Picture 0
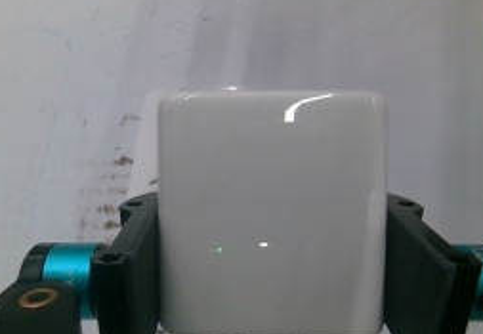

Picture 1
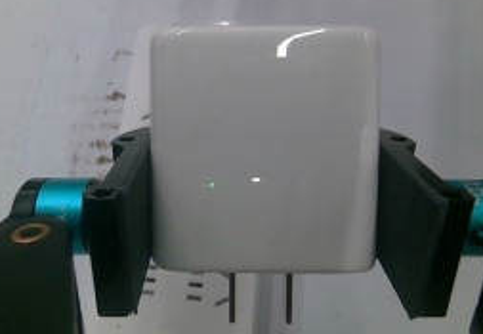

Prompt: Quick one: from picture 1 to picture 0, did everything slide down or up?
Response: down

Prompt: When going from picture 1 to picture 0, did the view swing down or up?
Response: up

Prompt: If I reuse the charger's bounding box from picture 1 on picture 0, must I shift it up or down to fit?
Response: down

